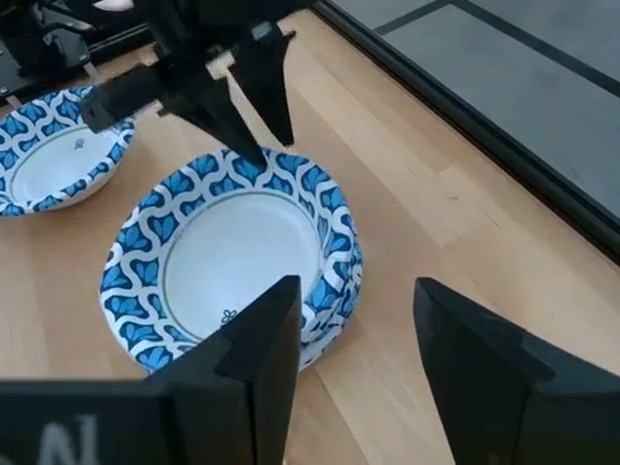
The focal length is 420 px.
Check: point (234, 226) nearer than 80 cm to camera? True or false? True.
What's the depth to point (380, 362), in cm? 30.4 cm.
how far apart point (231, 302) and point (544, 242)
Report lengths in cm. 25.7 cm.
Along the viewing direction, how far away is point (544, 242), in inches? 13.3 in.
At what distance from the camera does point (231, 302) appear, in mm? 309 mm.
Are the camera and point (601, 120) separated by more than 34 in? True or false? True.
